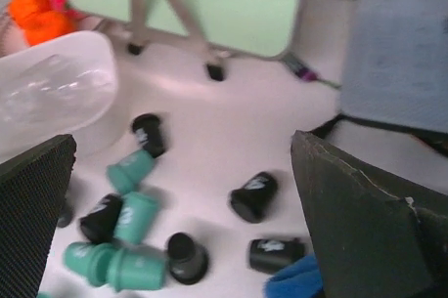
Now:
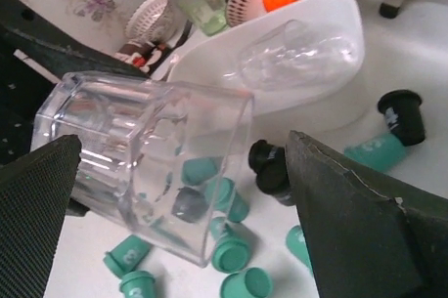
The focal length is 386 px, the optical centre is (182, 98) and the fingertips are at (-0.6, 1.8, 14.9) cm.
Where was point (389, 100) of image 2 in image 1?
[140, 122]
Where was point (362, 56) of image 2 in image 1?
[117, 86]
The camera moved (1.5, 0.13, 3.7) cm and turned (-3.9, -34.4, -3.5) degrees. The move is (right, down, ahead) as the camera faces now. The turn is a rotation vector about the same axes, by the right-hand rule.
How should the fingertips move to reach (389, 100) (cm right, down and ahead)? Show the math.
Match in image 1: (140, 122)
Lens distortion: small
Corrected for the turn = (140, 122) rotated by (3.9, 34.4, 3.5) degrees = (388, 101)
Shift in x = 388 − 389 = -1 px, too small to triangulate
Depth ≈ 32.9 cm
Right of the camera ≈ 17.8 cm
Down from the camera ≈ 0.2 cm
From the fingertips = (right, down, depth) − fingertips = (17.8, 0.2, 32.9) − (-0.6, 1.8, 14.9) = (18.4, -1.6, 18.0) cm
Between the fingers? no
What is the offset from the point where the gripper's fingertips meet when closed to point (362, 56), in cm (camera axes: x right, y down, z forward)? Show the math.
Match in image 1: (117, 86)
Lens distortion: small
Corrected for the turn = (117, 86) rotated by (3.9, 34.4, 3.5) degrees = (363, 60)
Shift in y = 60 − 56 = 4 px, too small to triangulate
Depth ≈ 33.4 cm
Right of the camera = (x − centre x) × depth ÷ focal length = (362 − 182) × 33.4 ÷ 386 = 15.6 cm
Down from the camera = (y − centre y) × depth ÷ focal length = (56 − 98) × 33.4 ÷ 386 = -3.6 cm
From the fingertips = (right, down, depth) − fingertips = (15.6, -3.6, 33.4) − (-0.6, 1.8, 14.9) = (16.2, -5.4, 18.5) cm
Between the fingers? no
